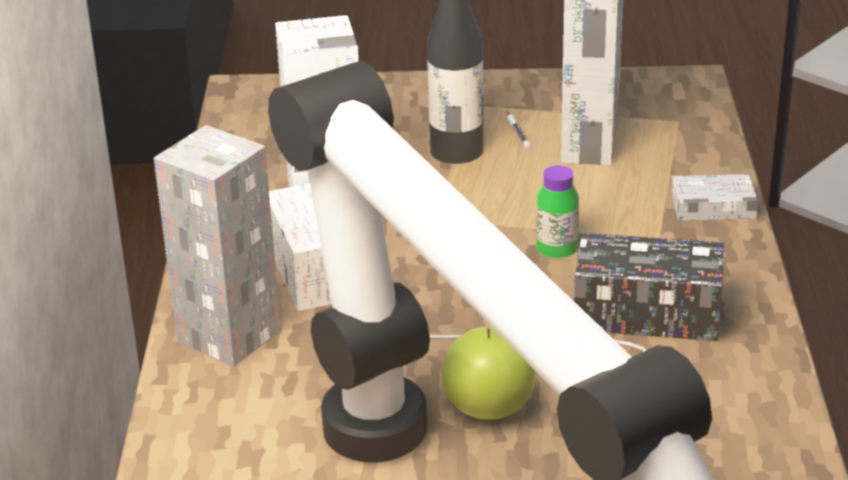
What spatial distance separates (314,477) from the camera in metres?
1.47

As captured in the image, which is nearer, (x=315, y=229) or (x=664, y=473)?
(x=664, y=473)

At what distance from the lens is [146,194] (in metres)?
3.22

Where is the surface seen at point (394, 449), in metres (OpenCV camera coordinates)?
(-0.025, 0.179, 1.474)

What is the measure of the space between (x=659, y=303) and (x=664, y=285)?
2.1cm

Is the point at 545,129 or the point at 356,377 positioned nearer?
the point at 356,377

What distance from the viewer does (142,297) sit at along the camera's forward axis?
9.637 ft

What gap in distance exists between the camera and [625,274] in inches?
62.93

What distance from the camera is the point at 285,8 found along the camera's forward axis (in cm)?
387.5

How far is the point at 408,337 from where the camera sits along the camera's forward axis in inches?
56.70

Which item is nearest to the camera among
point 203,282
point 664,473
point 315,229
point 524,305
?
point 664,473

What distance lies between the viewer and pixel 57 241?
1.88 metres

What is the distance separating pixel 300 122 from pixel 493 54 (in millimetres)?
2346

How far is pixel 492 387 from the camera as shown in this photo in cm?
148.1

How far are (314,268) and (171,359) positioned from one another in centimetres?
16.1

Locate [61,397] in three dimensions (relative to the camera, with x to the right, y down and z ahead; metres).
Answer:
(-0.396, 0.172, 1.883)

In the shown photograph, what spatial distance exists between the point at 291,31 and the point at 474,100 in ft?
0.82
